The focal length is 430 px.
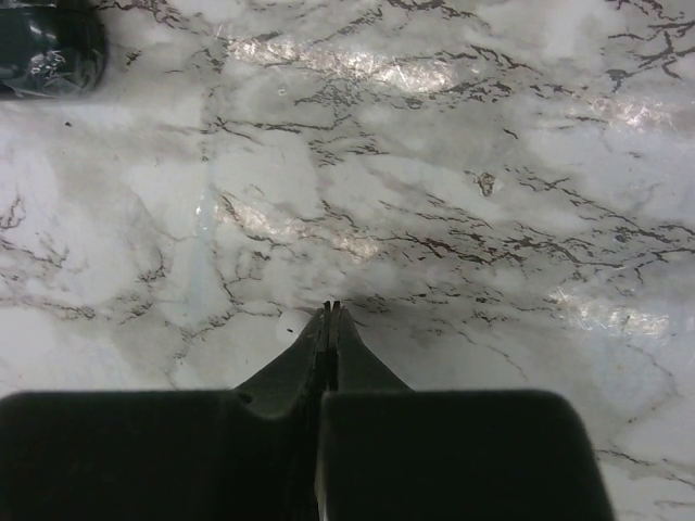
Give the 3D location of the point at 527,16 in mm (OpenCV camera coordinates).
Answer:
(48, -67, 114)

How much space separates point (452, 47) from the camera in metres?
0.122

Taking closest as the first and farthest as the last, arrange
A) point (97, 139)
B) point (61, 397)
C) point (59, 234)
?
point (61, 397), point (97, 139), point (59, 234)

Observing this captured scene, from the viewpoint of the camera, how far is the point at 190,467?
31mm

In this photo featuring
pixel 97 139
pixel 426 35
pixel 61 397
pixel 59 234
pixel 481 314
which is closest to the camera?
pixel 61 397

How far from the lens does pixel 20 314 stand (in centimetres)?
21.5

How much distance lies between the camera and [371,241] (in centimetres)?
14.7

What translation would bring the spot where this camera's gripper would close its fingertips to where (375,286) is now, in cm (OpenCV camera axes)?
(1.5, -1.1, 0.2)

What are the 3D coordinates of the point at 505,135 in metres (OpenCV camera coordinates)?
(0.045, -0.037, 0.124)

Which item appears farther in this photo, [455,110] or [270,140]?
[270,140]

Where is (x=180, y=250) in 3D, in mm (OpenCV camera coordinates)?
(-69, -5, 173)

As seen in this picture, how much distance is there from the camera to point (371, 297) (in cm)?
15.3

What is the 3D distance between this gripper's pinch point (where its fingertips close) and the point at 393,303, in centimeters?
2.2

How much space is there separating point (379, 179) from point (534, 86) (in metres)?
0.052

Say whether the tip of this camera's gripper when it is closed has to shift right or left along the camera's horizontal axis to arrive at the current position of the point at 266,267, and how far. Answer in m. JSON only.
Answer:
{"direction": "left", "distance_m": 0.026}

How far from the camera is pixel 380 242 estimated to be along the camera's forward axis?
5.75 inches

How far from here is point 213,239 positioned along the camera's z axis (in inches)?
6.54

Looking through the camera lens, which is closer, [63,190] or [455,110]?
[455,110]

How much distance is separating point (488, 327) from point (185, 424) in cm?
12.6

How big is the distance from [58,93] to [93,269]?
0.076m

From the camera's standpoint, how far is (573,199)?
12.4 cm

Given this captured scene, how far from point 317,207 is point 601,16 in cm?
9.7

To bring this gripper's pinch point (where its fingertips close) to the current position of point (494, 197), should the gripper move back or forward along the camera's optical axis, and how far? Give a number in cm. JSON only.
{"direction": "back", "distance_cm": 1.9}

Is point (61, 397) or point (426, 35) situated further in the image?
point (426, 35)

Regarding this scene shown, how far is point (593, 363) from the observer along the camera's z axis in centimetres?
13.7

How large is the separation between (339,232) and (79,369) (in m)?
0.162

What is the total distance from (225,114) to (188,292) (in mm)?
75
